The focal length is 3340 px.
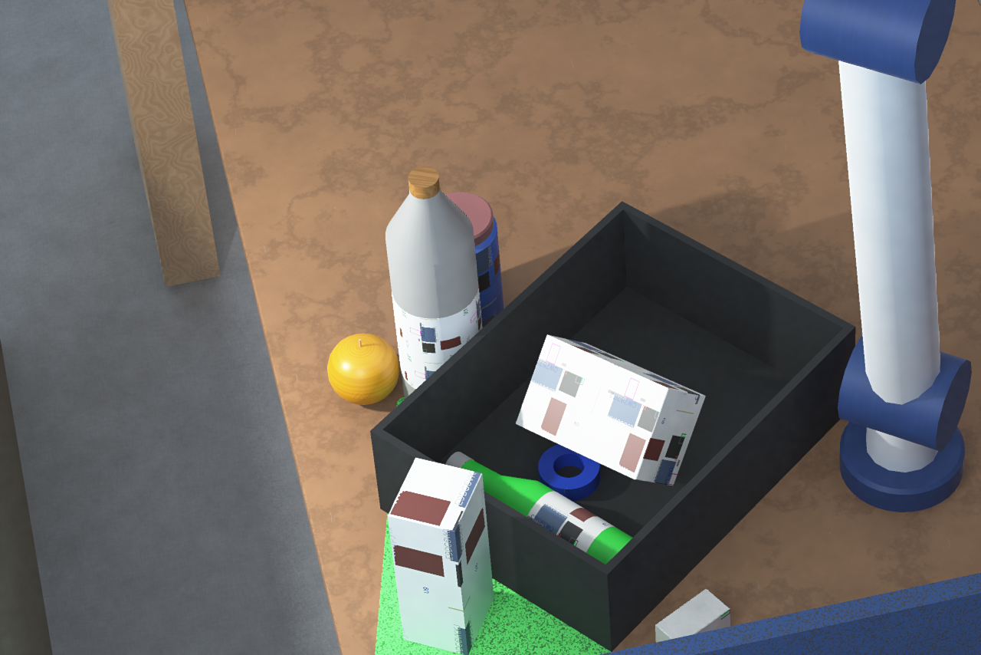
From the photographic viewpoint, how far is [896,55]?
2772 millimetres

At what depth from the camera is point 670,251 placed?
348.3 centimetres

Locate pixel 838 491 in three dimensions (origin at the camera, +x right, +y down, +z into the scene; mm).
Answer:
(351, 165, 3371)

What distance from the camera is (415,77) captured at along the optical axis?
3829 millimetres

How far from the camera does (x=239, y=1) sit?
3937mm

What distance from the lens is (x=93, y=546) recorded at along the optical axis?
4.42m

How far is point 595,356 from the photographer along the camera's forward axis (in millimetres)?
3332

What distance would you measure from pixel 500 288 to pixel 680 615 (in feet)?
1.53

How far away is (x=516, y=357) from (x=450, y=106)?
17.54 inches

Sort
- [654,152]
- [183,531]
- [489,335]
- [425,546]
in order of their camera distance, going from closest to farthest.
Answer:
[425,546]
[489,335]
[654,152]
[183,531]

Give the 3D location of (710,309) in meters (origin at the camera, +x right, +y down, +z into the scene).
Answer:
(0.230, -0.019, 3.499)

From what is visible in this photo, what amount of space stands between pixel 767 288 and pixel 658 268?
0.504ft

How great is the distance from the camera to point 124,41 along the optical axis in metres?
4.40

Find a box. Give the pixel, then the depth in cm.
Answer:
(441, 556), 315.3 cm

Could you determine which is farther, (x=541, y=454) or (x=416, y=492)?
(x=541, y=454)

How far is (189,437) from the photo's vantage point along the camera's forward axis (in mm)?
4543

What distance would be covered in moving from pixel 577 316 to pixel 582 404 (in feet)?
0.68

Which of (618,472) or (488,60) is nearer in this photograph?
(618,472)
